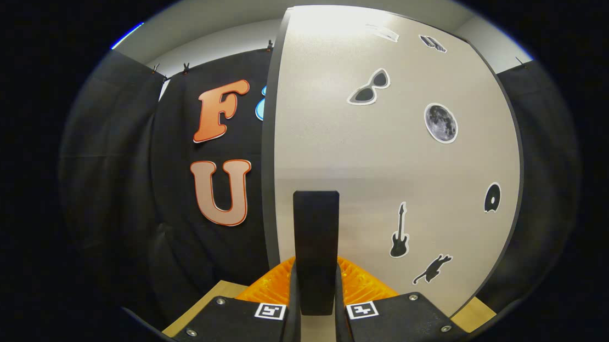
the black handle at (316, 240) range from camera (centimetres): 10.6
range pixel (202, 248) to the black handle at (316, 240) (centimetres): 95.9
the pale cabinet door at (379, 163) distance from viewpoint (centimetres): 14.9
line length the pale cabinet door at (379, 163) to pixel (236, 60) (centimetres): 103.8
distance from camera to pixel (325, 232) (centimetres): 10.6
depth of pixel (236, 60) (centimetres): 75.4
pixel (321, 269) depth from viewpoint (centimetres): 10.2
camera range to pixel (202, 248) (centimetres): 75.3
